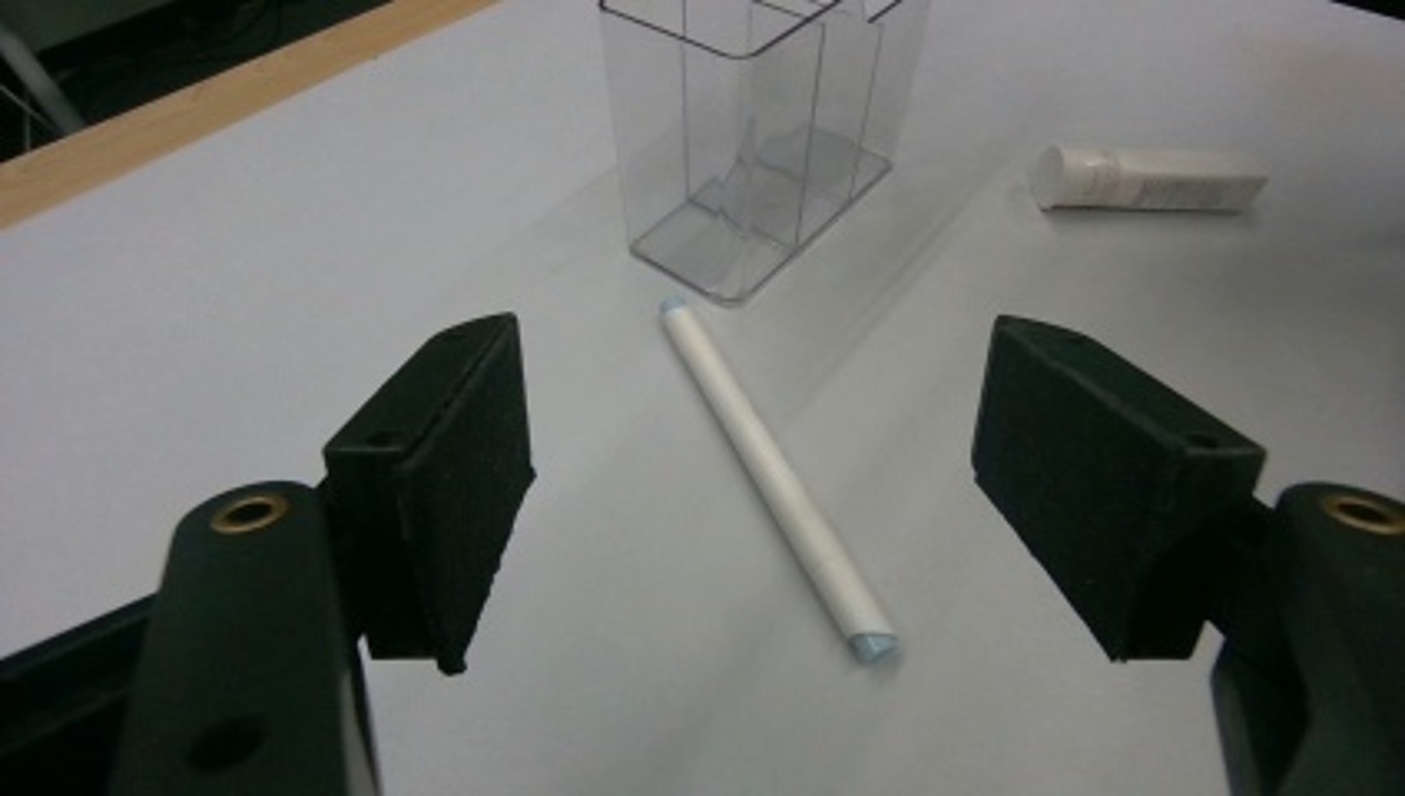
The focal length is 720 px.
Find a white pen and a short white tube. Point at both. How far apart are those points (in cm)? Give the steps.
White pen: at (816, 545), depth ~ 21.2 cm
Short white tube: at (1201, 180), depth ~ 30.2 cm
Offset across the image ~ 22.3 cm
Depth offset = 30.2 - 21.2 = 9.0 cm
Straight-line distance = sqrt(offset across the image**2 + depth offset**2) = sqrt(22.3**2 + 9.0**2) = 24.0 cm
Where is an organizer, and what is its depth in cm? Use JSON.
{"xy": [757, 87], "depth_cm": 21.6}
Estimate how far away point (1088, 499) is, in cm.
8.4
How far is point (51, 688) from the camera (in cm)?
6.2
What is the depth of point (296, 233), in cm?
31.7
